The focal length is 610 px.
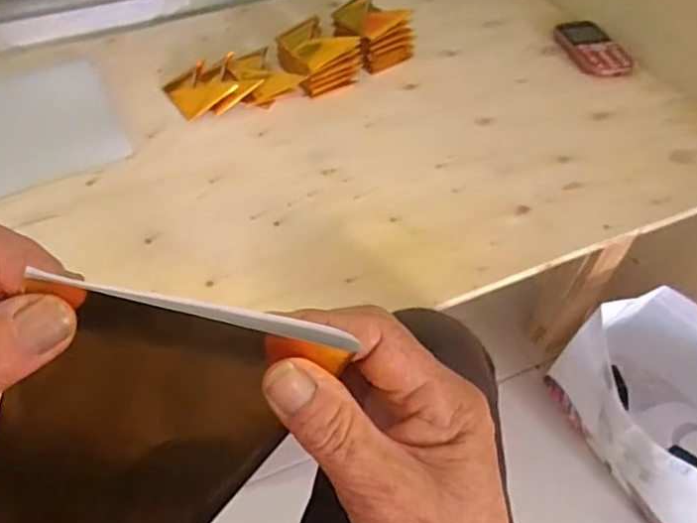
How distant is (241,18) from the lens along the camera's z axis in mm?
978

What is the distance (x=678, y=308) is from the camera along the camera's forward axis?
918mm

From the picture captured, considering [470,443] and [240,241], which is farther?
[240,241]

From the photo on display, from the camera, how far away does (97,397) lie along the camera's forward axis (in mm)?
447

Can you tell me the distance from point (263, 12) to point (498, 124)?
0.43 m

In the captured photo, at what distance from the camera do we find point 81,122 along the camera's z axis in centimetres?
75.5

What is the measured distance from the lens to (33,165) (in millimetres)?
695

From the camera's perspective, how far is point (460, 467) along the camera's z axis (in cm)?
20.3

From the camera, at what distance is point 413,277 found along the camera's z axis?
647mm

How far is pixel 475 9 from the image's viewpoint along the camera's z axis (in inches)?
41.22

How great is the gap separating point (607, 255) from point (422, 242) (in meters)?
0.37

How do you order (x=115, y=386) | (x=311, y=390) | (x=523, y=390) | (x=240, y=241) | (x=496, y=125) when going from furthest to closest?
(x=523, y=390), (x=496, y=125), (x=240, y=241), (x=115, y=386), (x=311, y=390)

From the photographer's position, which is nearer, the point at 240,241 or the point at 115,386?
the point at 115,386

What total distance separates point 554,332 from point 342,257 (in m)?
0.55

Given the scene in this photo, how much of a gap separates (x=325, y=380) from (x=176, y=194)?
0.55m

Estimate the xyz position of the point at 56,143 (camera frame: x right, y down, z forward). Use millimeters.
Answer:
(-362, -146, 724)

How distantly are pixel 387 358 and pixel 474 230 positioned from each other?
50.5 cm

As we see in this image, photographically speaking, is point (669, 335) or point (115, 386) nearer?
point (115, 386)

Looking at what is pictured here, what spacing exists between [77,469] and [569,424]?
0.80 meters

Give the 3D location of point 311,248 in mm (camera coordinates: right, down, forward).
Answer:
(-40, -14, 657)

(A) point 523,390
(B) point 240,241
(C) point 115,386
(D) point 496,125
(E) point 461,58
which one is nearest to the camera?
(C) point 115,386

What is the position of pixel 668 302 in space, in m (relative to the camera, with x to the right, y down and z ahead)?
(0.448, 0.057, 0.921)

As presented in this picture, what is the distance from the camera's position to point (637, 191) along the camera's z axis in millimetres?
771
